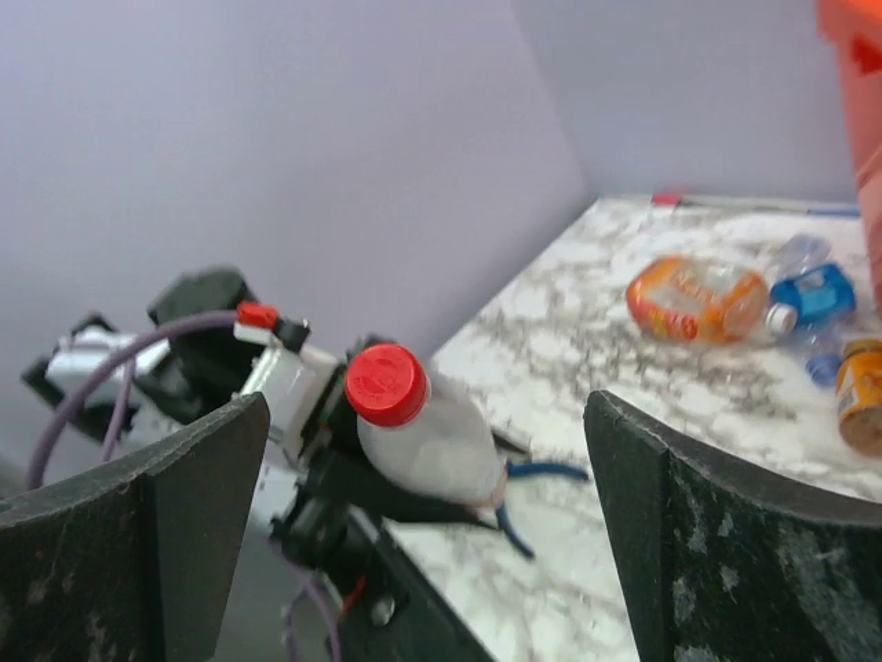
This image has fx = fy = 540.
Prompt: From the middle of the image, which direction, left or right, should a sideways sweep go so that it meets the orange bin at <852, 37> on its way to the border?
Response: right

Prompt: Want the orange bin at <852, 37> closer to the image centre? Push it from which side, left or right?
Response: right

